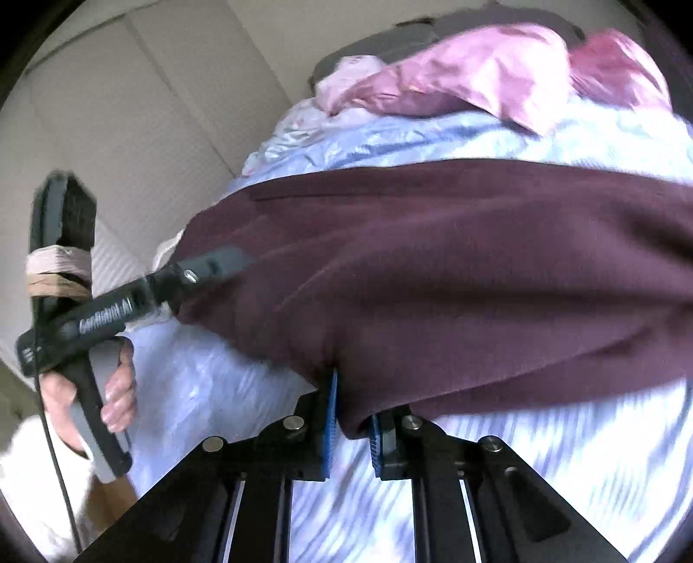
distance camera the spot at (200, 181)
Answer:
I'd say 1.358 m.
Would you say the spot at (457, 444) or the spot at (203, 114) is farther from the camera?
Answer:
That's the spot at (203, 114).
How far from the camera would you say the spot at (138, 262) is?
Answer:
Close to 1.094 m.
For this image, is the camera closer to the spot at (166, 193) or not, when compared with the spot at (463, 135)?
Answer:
no
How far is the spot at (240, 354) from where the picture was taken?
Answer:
The camera is 0.242 m from the spot at (240, 354).
